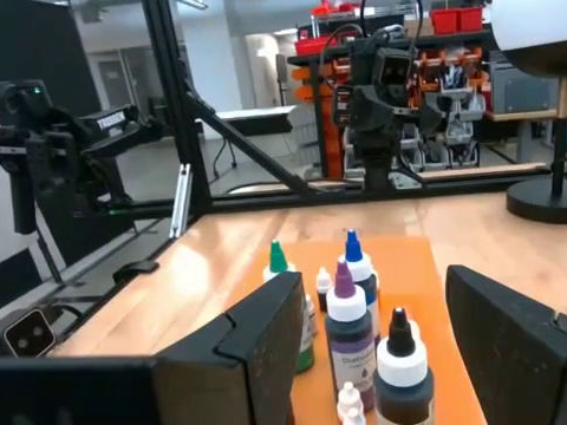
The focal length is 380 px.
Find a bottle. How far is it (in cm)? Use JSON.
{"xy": [404, 379], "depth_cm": 21.0}
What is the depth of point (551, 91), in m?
2.105
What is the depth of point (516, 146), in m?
2.433
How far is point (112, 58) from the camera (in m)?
3.754
